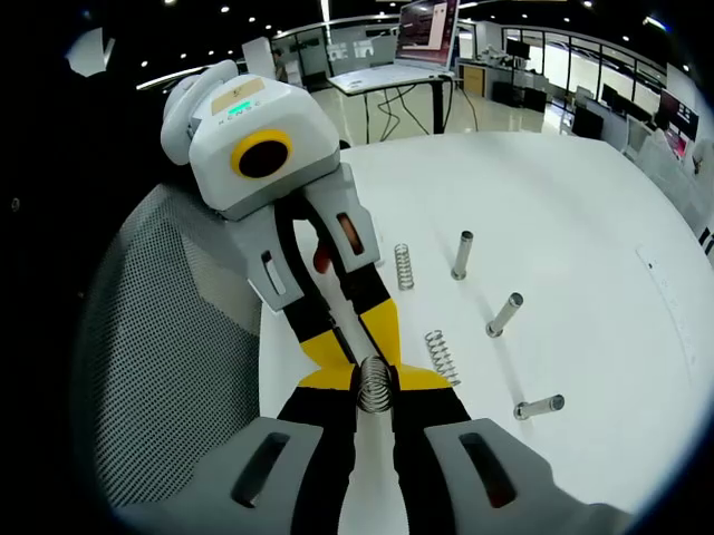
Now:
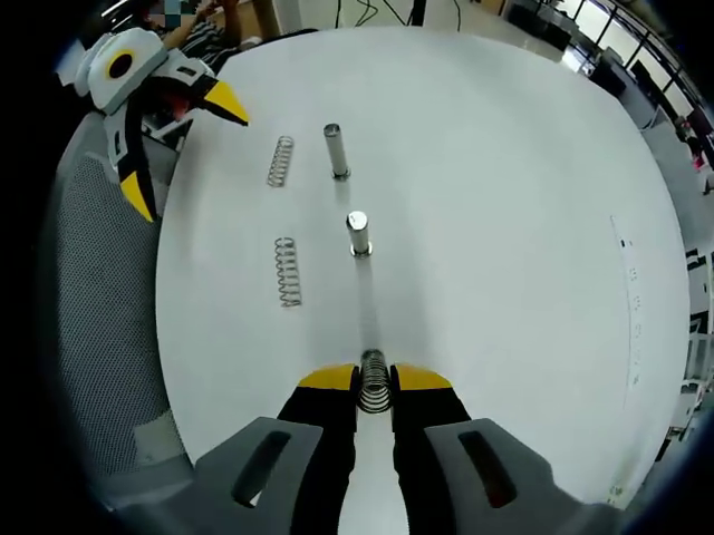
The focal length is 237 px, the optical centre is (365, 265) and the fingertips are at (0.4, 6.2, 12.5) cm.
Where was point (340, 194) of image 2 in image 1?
[463, 290]
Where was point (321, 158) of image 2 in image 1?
[436, 260]
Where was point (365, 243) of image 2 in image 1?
[503, 322]
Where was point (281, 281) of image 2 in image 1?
[440, 368]
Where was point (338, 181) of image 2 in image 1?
[457, 279]
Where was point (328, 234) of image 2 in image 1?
[464, 323]
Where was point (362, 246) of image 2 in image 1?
[497, 326]
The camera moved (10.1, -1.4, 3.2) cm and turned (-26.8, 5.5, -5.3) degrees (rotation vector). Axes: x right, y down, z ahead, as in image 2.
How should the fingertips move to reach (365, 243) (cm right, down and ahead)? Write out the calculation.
In image 1: (503, 322)
Lens distortion: too large to triangulate
Depth by eye ≈ 15.8 cm
Right of the camera = (x - centre x) × depth / focal length = (365 - 365) × 15.8 / 237 = 0.0 cm
Down from the camera = (y - centre y) × depth / focal length = (243 - 265) × 15.8 / 237 = -1.5 cm
Offset = (right, down, depth) - fingertips = (0.0, -1.5, 15.8) - (0.4, 6.2, 12.5) = (-0.4, -7.7, 3.3) cm
Between the fingers? no
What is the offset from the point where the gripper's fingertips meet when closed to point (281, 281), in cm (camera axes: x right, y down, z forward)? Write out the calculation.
In image 1: (440, 368)
Lens distortion: small
Without the rotation = (440, 368) rotated by (26.8, -5.5, 5.3) degrees = (406, 255)
Parallax in x = 406 - 281 = 125 px
Pixels from centre = 406 - 365 = 41 px
Depth = (focal length × move right - pixels from centre × move ahead) / parallax = (237 × 10.1 - 41 × 3.2) / 125 = (2393.7 - 131.2) / 125 = 2262.5 / 125 = 18.1 cm
Right of the camera ≈ -6.7 cm
Down from the camera ≈ 1.3 cm
Offset = (right, down, depth) - fingertips = (-6.7, 1.3, 18.1) - (0.4, 6.2, 12.5) = (-7.1, -4.9, 5.6) cm
Between the fingers? no
